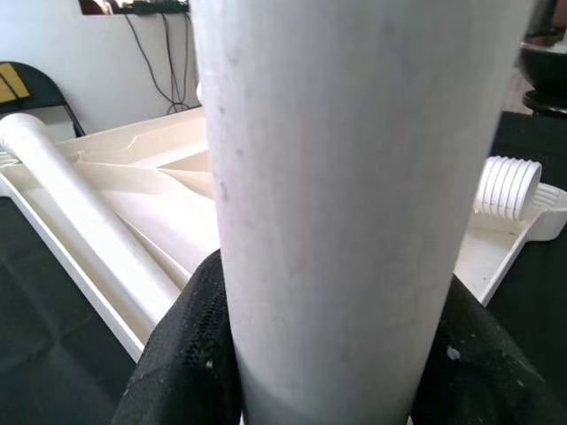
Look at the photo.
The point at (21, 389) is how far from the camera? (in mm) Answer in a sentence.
The point at (21, 389) has a depth from the camera of 193mm.
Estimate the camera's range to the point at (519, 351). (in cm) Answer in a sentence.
The z-distance from the camera to the point at (519, 351) is 5.8cm.
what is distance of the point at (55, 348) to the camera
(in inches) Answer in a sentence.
The camera sees the point at (55, 348) at a depth of 8.5in.
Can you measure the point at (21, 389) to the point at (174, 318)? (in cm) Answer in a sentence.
The Euclidean distance from the point at (21, 389) to the point at (174, 318) measures 19.5cm.
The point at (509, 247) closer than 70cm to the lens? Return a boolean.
true
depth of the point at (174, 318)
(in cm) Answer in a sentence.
In this image, the depth of the point at (174, 318) is roughly 6.3cm.
